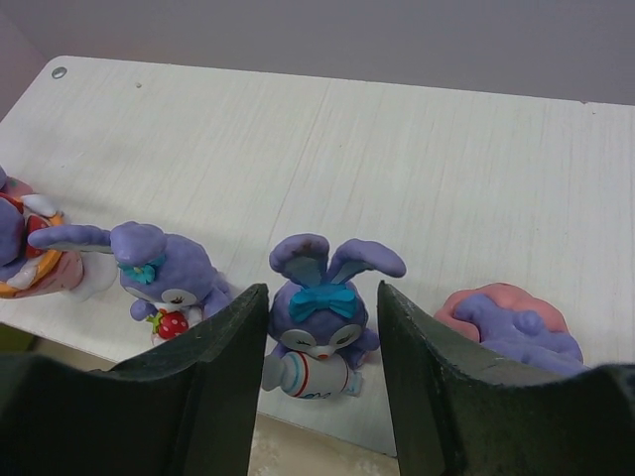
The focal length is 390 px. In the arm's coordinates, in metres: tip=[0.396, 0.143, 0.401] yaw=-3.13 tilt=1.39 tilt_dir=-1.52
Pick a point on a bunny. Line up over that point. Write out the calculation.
Bunny: at (318, 317)
Where the gripper would land: (335, 320)
Offset right in the image ≈ 0.002 m
Offset up in the image ≈ -0.016 m
Image right, in the arm's axes = (cos(yaw), sin(yaw)) = (cos(-3.13), sin(-3.13)) = (-1.000, -0.012)
Image up, in the arm's axes = (-sin(yaw), cos(yaw)) = (0.012, -1.000)
Move = offset right × image right + offset up × image up = 0.002 × (-1.000, -0.012) + (-0.016) × (0.012, -1.000) = (-0.002, 0.016) m
Target = tip + move = (0.396, 0.143) + (-0.002, 0.016) = (0.394, 0.159) m
Length of the move = √((-0.002)² + 0.016²) = 0.016 m
Lined up to begin with (within 0.02 m)? 0.016 < 0.02, so yes
